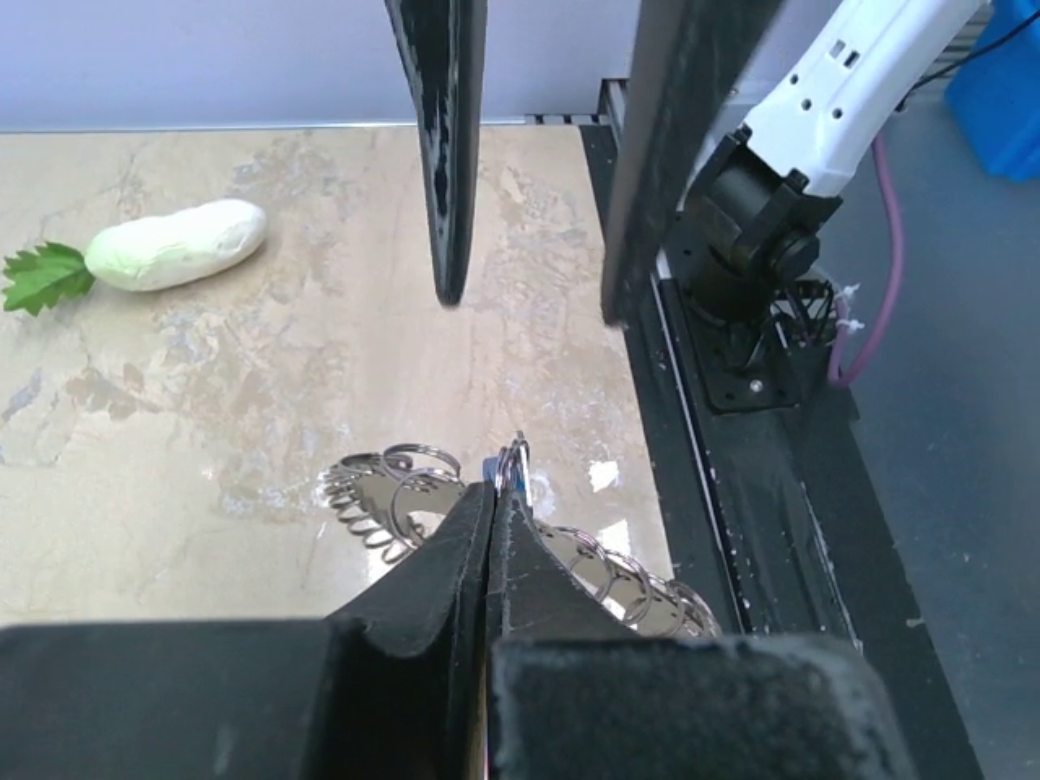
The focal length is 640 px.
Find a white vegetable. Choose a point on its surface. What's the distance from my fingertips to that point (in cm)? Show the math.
Where the fingertips would meet: at (495, 500), depth ~ 14.8 cm
White vegetable: at (153, 252), depth ~ 46.2 cm
Ahead = object depth - fingertip depth = 46.2 - 14.8 = 31.4 cm
Right of the fingertips ~ -26.9 cm
Down from the fingertips ~ -12.9 cm
Distance = sqrt(ahead**2 + right**2 + down**2) = sqrt(31.4**2 + (-26.9)**2 + (-12.9)**2) = 43.3 cm
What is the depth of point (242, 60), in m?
0.597
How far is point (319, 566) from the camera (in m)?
0.400
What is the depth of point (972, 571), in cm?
41.6
